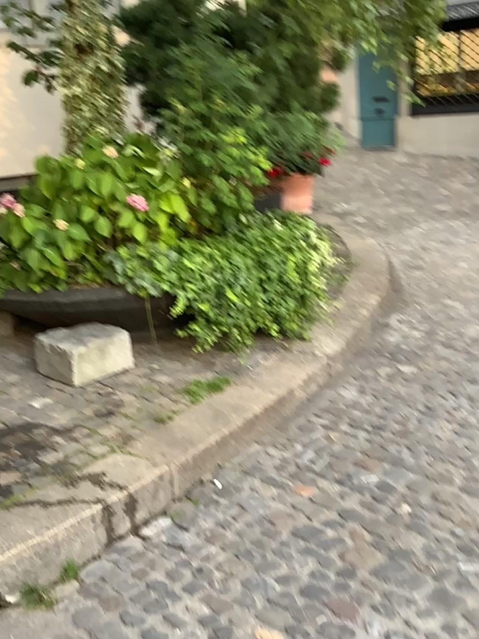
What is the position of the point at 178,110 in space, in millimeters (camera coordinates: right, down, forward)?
(-318, -1101, 4388)

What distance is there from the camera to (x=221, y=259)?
433 cm

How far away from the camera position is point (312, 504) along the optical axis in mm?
3114

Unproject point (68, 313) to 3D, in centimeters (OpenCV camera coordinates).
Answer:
(-100, -4, 479)

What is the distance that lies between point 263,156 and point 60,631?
9.40 ft

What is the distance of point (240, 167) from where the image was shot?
4.32 metres

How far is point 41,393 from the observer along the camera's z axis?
4.04 meters

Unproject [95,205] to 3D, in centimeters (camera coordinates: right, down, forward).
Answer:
(-75, -58, 429)

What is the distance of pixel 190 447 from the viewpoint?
11.4 ft

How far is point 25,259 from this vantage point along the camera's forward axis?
4248mm

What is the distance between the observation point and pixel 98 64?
498 centimetres

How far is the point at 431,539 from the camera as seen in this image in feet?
9.15

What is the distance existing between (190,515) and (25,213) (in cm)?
201

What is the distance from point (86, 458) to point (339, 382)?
4.99ft

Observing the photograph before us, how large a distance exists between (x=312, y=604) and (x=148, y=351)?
227cm

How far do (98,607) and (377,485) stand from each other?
1.21 metres

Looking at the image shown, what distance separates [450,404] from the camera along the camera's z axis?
12.9 ft
